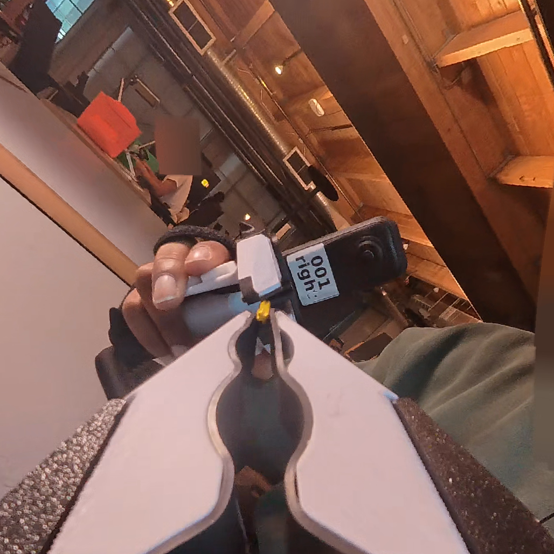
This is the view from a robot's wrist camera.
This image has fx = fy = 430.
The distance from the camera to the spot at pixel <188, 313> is 25.8 cm.
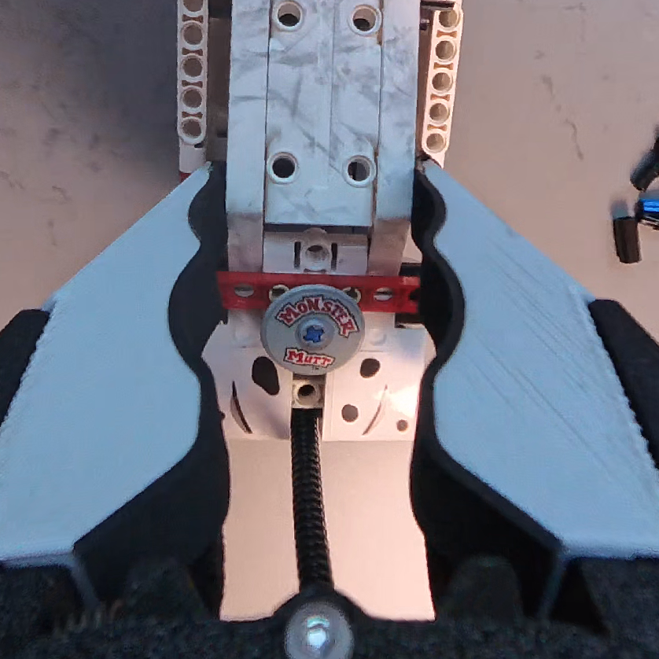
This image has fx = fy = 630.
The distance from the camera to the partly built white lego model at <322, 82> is 12.8 cm.
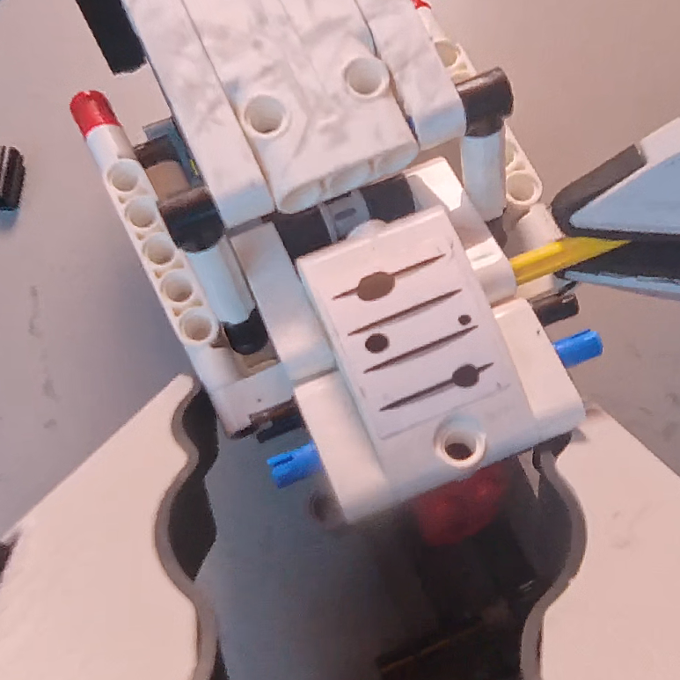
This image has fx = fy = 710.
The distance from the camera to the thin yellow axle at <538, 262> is 11.8 cm.
